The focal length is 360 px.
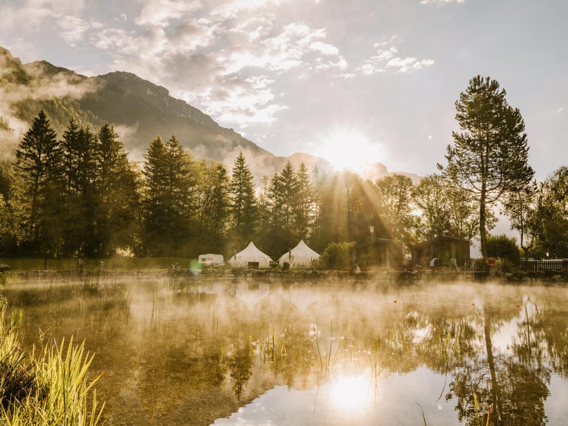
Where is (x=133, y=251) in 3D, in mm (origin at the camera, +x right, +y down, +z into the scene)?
(-20546, 5319, 48458)

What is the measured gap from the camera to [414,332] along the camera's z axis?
10.0m

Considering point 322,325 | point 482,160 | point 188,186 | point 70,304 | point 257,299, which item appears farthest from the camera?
point 188,186

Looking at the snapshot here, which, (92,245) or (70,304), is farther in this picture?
(92,245)

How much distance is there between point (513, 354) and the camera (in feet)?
25.9

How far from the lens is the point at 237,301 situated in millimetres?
16169

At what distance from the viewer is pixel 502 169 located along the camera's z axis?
34111mm

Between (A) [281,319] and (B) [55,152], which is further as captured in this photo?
(B) [55,152]

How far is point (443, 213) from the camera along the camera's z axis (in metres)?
57.7

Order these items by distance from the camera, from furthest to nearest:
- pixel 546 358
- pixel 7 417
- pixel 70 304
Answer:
pixel 70 304 > pixel 546 358 > pixel 7 417

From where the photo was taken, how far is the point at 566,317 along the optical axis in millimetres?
12388

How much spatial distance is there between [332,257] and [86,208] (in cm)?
2828

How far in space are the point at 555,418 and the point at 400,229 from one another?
58429 millimetres

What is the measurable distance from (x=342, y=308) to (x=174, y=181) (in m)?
41.7

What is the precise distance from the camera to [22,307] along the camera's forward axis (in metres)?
12.6

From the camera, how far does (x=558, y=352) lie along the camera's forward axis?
8.05 m

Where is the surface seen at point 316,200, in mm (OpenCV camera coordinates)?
(5749, -2218, 64932)

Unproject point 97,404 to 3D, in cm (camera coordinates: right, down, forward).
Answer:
(-267, 275, 507)

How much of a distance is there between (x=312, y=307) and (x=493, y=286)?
15954 mm

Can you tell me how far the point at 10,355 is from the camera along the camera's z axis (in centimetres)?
419

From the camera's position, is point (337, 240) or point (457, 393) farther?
point (337, 240)

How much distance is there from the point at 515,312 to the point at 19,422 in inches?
596

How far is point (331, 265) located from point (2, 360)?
31943mm
